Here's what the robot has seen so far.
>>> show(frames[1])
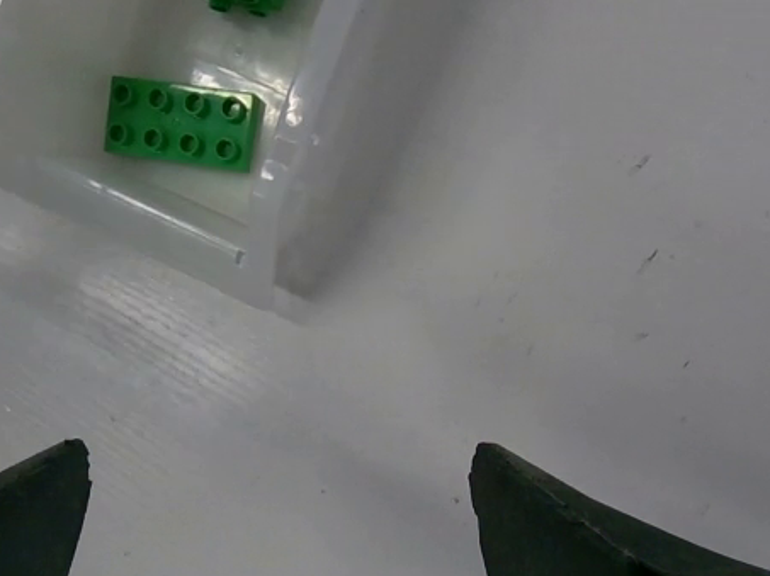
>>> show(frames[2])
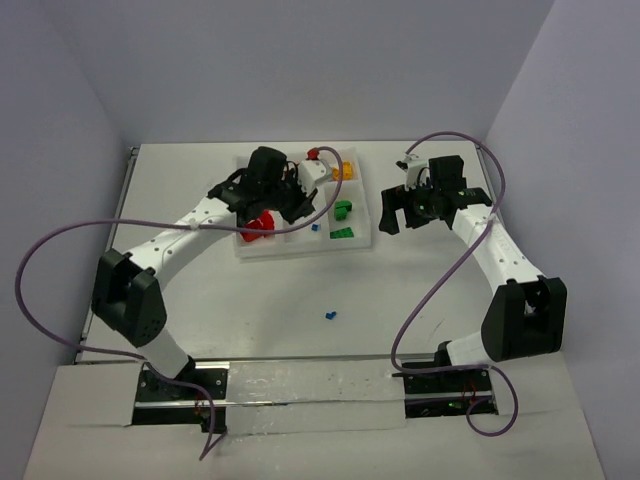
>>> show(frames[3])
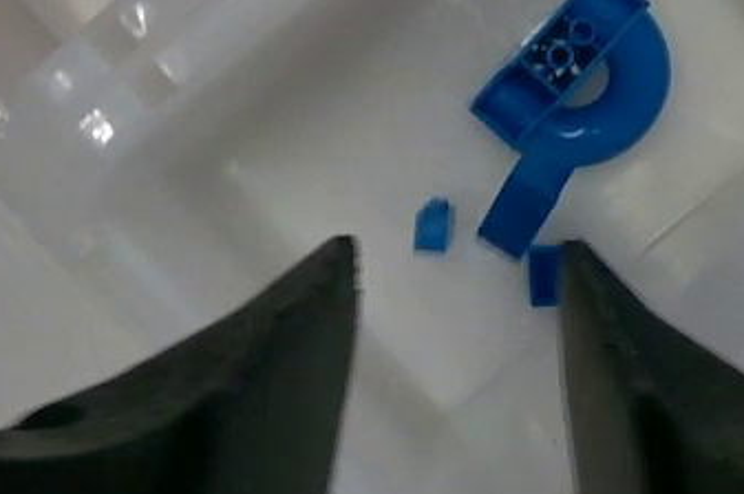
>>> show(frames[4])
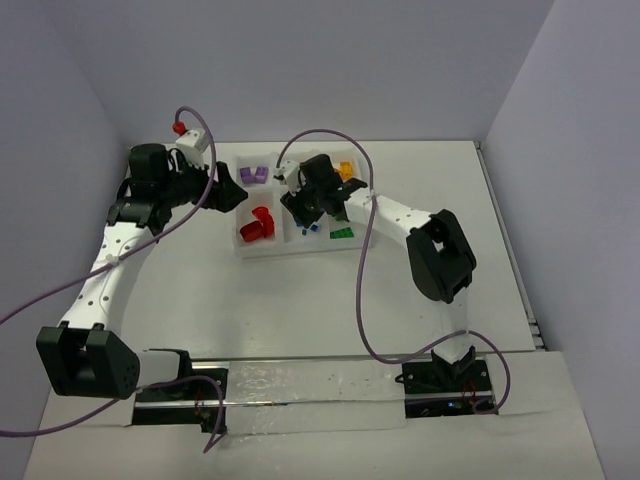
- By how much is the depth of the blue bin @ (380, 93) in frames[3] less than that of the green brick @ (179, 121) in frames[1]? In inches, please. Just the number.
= 2.0
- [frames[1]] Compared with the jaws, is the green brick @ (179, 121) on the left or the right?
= left
